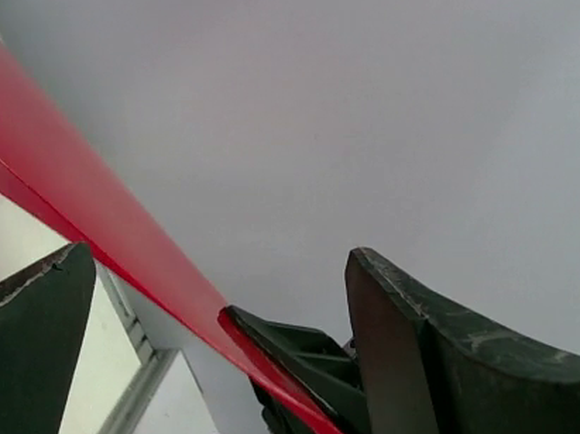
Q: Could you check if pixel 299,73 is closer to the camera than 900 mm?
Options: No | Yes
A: Yes
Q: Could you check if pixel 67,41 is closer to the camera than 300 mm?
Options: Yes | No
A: No
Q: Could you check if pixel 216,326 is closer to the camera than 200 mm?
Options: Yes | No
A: No
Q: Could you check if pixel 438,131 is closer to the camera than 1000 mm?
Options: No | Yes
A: Yes
